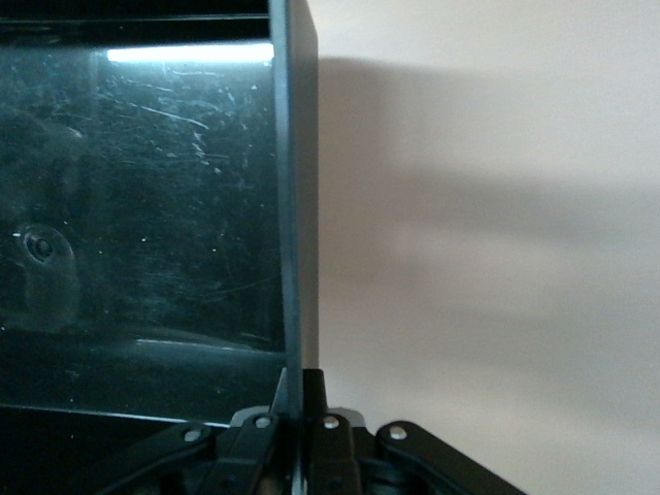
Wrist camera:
**Question:** Could you estimate how far the wall located at (293, 205) is from the camera in inches? Number only.
**Answer:** 4

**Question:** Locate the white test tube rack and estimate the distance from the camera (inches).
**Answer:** no white test tube rack in this image

**Question:** I'd like the distance from the camera to point (189, 265). Use inches. Number only.
**Answer:** 8

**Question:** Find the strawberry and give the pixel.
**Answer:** no strawberry in this image

**Question:** point (87, 309) further than 5 inches from cam
Write 1 for yes and 0 for no.
**Answer:** 1

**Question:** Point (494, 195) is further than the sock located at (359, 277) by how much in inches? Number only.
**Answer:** not in this picture

